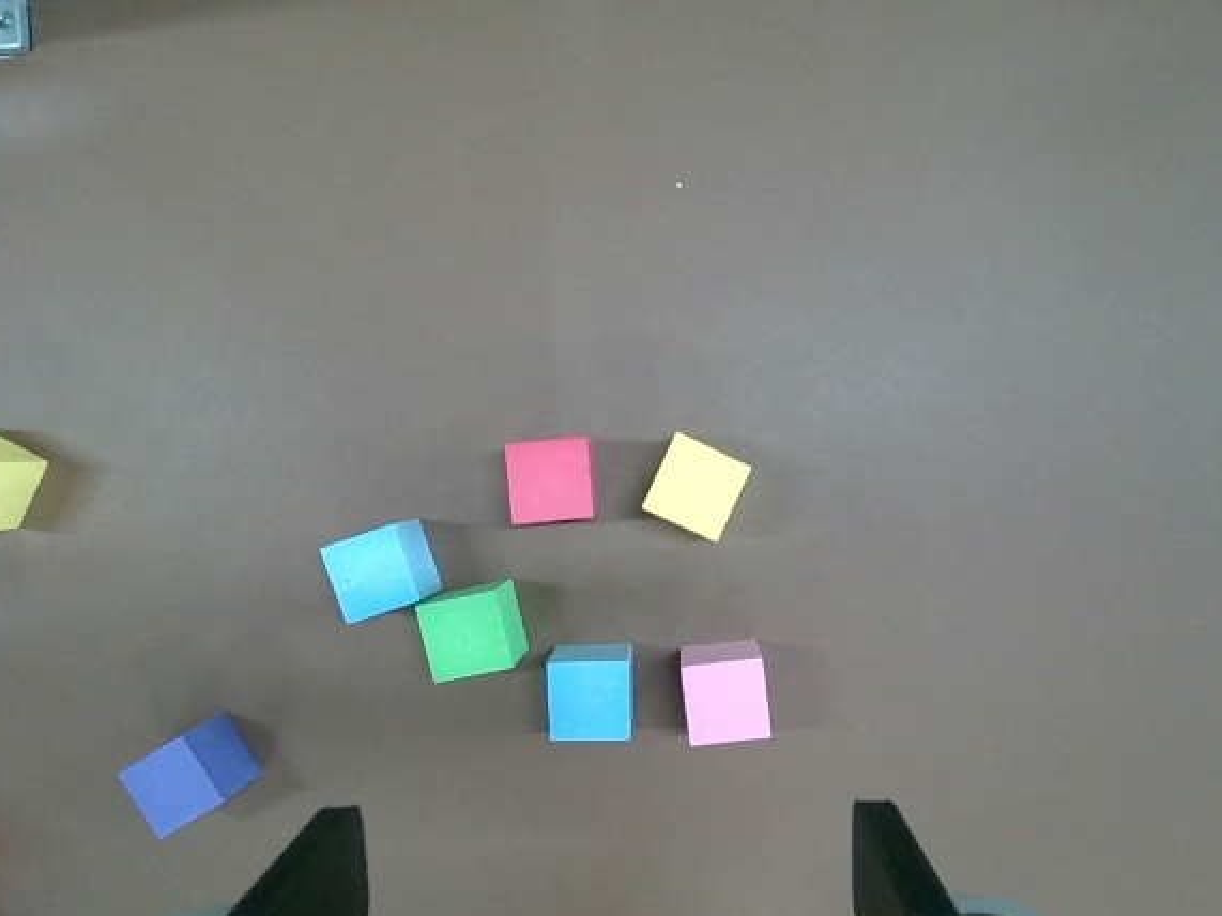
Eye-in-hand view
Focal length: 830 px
the red-pink cube near 546,469 width (real):
6.1 cm.
the green block near 471,626 grasp width:
7.2 cm.
the blue block near 382,572 breadth:
7.6 cm.
required jaw opening for the matte purple foam cube near 724,675:
6.0 cm.
depth at the matte purple foam cube near 724,675:
60.8 cm.
